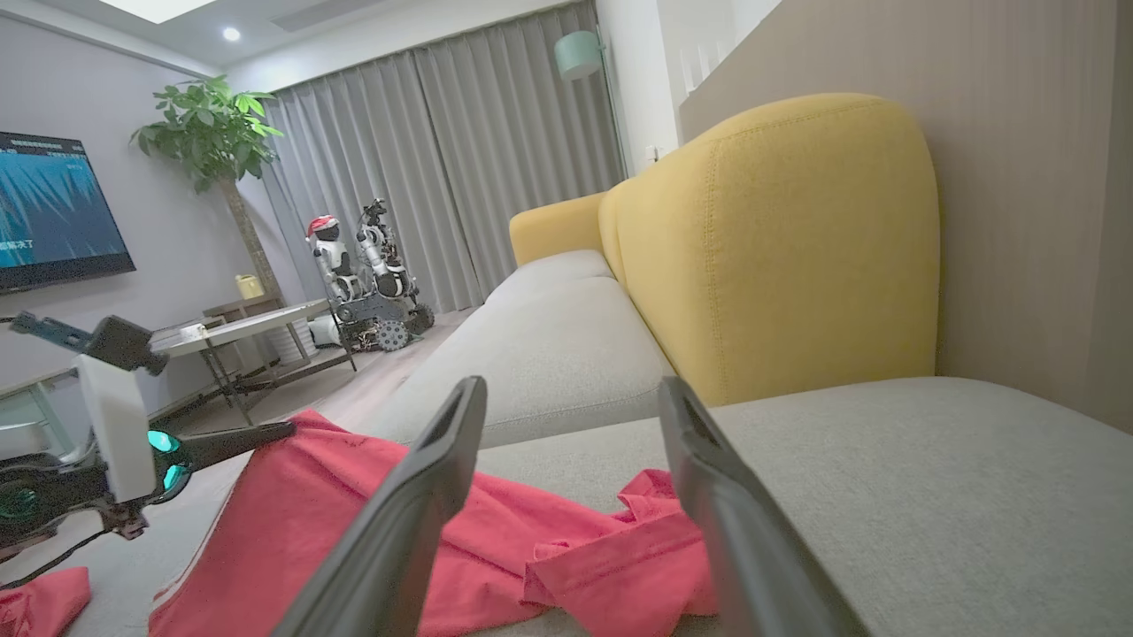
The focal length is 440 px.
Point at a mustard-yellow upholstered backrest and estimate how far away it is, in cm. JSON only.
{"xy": [771, 239], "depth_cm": 51.5}
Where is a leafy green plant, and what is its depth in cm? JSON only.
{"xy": [208, 134], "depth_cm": 269.5}
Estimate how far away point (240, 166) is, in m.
2.838
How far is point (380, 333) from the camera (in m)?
2.865
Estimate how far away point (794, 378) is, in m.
0.569
